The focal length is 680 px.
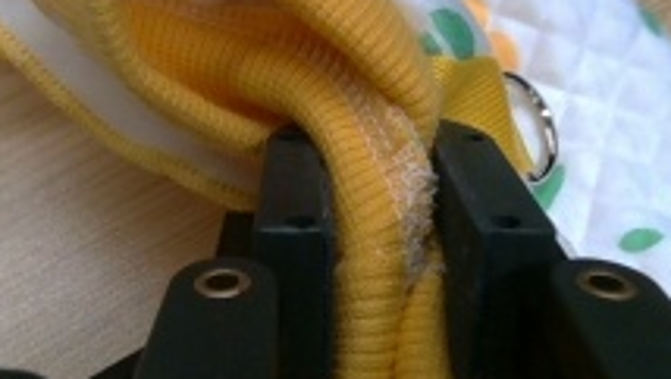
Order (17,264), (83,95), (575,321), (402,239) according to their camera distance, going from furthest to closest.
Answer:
(17,264), (83,95), (402,239), (575,321)

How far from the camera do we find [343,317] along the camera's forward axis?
3.48 inches

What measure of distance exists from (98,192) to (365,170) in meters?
0.087

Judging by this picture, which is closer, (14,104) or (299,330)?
(299,330)

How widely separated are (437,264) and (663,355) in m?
0.034

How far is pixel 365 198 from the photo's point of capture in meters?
0.092

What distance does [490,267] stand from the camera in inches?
3.07

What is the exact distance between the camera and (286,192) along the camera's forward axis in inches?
3.33

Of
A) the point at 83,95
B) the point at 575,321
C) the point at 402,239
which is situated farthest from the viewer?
the point at 83,95

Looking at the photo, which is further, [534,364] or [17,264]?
[17,264]

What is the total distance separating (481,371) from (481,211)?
0.73 inches

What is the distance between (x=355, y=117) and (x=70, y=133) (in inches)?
3.68

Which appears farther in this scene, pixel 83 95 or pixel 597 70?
pixel 597 70

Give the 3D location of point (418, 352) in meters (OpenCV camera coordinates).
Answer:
(0.010, 0.020, 0.088)

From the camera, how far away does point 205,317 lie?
66 millimetres

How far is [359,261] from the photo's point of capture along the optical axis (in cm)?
9.0

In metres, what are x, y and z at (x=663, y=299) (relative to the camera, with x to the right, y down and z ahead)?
(0.033, 0.011, 0.070)

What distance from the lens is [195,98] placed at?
0.331ft

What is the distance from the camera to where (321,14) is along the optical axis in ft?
0.289

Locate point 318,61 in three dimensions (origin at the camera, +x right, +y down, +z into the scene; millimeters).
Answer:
(-3, -19, 97)

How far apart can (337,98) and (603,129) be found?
87 mm

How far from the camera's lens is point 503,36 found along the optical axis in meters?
0.166

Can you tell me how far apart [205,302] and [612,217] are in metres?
0.105
